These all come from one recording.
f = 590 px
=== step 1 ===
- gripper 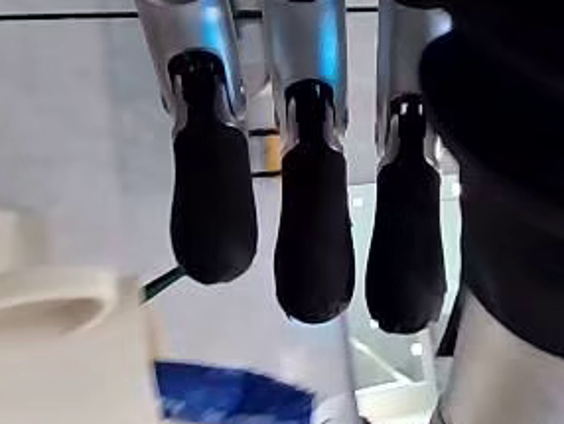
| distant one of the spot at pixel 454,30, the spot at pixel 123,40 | The spot at pixel 123,40. |
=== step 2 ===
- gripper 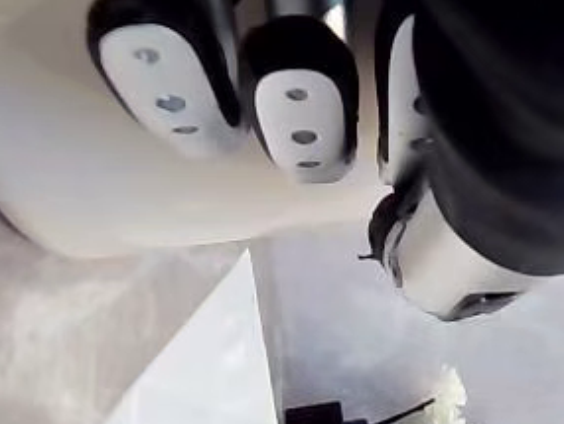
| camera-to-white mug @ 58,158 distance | 0.142 meters. |
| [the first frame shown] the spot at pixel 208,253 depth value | 0.125 meters. |
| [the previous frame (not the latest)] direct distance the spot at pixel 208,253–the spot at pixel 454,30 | 0.067 meters. |
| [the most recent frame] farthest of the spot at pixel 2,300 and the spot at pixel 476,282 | The spot at pixel 2,300. |
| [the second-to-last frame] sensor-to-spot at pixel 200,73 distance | 0.126 meters. |
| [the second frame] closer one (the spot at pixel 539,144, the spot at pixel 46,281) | The spot at pixel 539,144. |
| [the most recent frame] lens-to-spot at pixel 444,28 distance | 0.066 meters. |
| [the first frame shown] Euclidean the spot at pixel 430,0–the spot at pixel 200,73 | 0.057 meters. |
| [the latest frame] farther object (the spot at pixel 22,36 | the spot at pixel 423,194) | The spot at pixel 22,36. |
